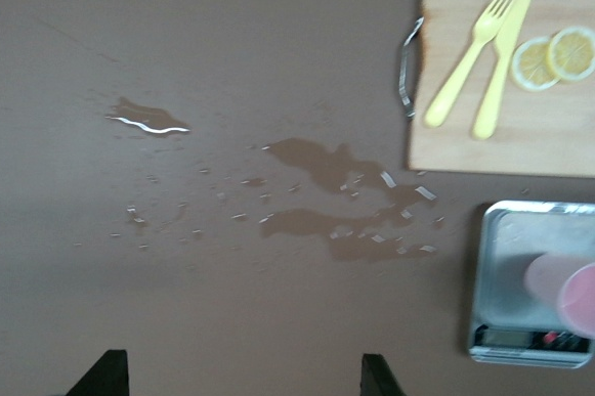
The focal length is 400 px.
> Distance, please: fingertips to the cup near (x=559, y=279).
Approximately 0.373 m
